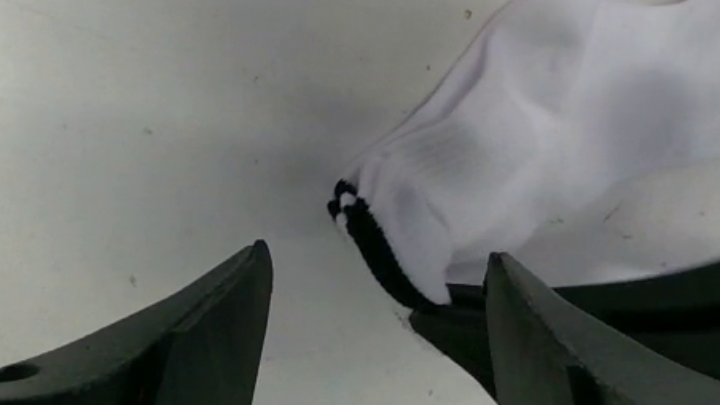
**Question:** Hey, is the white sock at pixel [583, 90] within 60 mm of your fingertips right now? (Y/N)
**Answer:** N

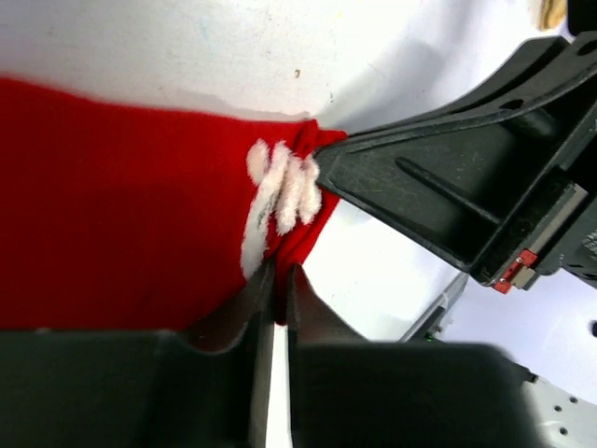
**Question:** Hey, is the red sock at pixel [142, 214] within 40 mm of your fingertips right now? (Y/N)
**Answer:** N

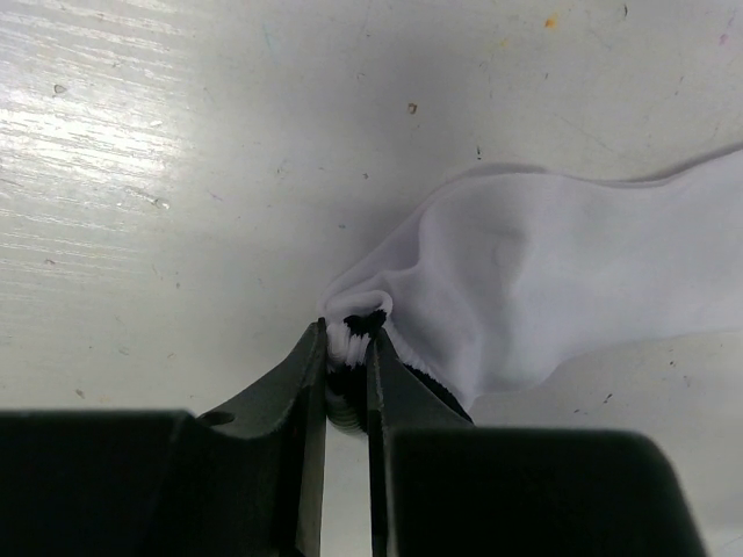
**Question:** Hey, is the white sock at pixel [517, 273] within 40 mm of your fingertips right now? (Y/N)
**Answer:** N

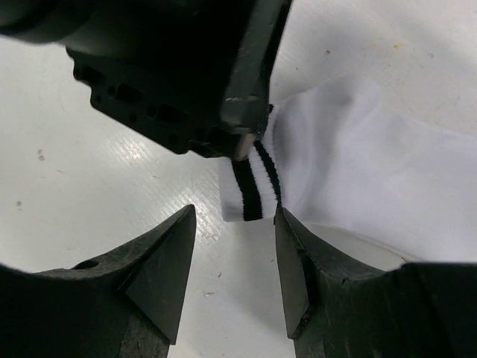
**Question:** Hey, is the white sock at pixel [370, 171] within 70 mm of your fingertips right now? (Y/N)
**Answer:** N

